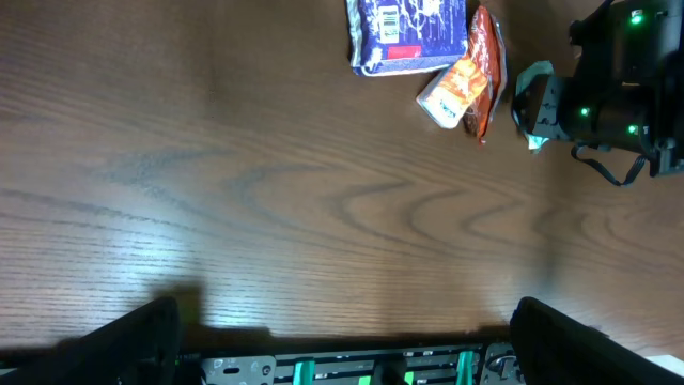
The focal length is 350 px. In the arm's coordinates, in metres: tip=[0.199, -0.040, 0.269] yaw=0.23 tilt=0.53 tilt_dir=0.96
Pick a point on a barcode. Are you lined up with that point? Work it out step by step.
Barcode: pixel (388, 36)
Going straight down, the gripper lands at: (231, 197)
Error right in the picture ≈ 0.145 m
Error up in the picture ≈ 0.160 m
Picture right, in the arm's axes = (cos(yaw), sin(yaw)) = (cos(0.23), sin(0.23)) = (0.974, 0.228)
Picture up, in the arm's axes = (-sin(yaw), cos(yaw)) = (-0.228, 0.974)
Move = error right × picture right + error up × picture up = 0.145 × (0.974, 0.228) + 0.160 × (-0.228, 0.974) = (0.105, 0.189) m
Goal = tip + move = (0.199, -0.040) + (0.105, 0.189) = (0.304, 0.149) m
Length of the move = √(0.105² + 0.189²) = 0.216 m
Lined up (within 0.02 m)? 0.216 ≥ 0.02, so no
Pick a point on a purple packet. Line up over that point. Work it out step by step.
Purple packet: pixel (409, 33)
Going straight down, the gripper lands at: (231, 197)
Error right in the picture ≈ 0.169 m
Error up in the picture ≈ 0.167 m
Picture right, in the arm's axes = (cos(yaw), sin(yaw)) = (cos(0.23), sin(0.23)) = (0.974, 0.228)
Picture up, in the arm's axes = (-sin(yaw), cos(yaw)) = (-0.228, 0.974)
Move = error right × picture right + error up × picture up = 0.169 × (0.974, 0.228) + 0.167 × (-0.228, 0.974) = (0.127, 0.201) m
Goal = tip + move = (0.199, -0.040) + (0.127, 0.201) = (0.326, 0.161) m
Length of the move = √(0.127² + 0.201²) = 0.238 m
Lined up before moving (within 0.02 m)? 0.238 ≥ 0.02, so no
